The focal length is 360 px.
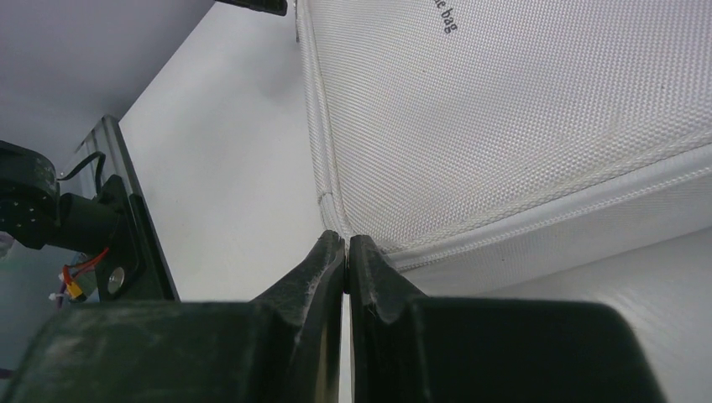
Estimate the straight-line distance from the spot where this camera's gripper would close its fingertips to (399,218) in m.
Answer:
0.024

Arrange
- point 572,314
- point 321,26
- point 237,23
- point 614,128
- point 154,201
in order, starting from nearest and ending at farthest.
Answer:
point 572,314, point 614,128, point 321,26, point 154,201, point 237,23

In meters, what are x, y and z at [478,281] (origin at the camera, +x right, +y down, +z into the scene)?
(0.057, 0.037, 0.166)

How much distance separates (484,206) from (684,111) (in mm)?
68

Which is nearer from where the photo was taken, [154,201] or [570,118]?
[570,118]

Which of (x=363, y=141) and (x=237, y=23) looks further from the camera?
(x=237, y=23)

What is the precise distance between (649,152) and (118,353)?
14.7cm

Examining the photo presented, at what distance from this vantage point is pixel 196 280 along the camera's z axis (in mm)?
347

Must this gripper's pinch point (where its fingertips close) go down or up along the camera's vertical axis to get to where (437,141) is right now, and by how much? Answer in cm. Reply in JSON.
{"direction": "up", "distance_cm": 4.4}

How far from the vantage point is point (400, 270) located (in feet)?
0.475

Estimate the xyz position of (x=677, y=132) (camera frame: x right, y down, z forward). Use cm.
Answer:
(10.4, -2.2, 11.4)

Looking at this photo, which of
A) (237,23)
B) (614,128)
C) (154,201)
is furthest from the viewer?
(237,23)

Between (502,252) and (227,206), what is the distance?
29.3 cm

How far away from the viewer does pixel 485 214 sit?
133mm

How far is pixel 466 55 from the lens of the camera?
0.173 meters

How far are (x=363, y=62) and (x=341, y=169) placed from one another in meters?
0.070

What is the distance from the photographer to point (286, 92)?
390 mm

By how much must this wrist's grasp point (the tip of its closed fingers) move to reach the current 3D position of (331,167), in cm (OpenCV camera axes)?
(-0.9, -3.5, 3.4)

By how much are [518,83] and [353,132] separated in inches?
3.16

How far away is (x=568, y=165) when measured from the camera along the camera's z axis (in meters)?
0.126

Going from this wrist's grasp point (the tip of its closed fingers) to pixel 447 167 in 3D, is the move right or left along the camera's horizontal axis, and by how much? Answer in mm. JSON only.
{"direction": "right", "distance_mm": 42}

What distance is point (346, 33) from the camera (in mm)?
220

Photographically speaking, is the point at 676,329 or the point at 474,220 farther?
the point at 676,329

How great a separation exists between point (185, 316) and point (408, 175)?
0.134 m

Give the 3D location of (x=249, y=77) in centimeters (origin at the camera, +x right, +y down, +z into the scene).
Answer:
(-12.7, -15.0, 44.2)

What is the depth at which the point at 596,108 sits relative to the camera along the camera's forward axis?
130 mm

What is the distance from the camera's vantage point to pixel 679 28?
0.127 m
